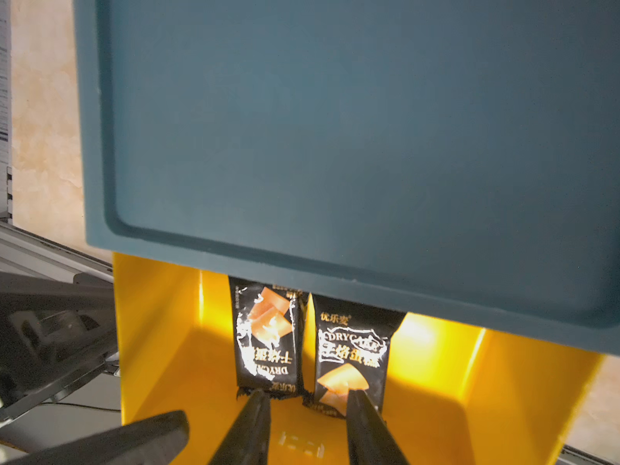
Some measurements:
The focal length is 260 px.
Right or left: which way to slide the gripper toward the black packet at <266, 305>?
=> left
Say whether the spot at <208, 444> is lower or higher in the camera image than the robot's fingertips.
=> lower
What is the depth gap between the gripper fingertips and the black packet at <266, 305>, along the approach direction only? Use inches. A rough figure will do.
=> 2
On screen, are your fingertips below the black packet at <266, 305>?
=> yes
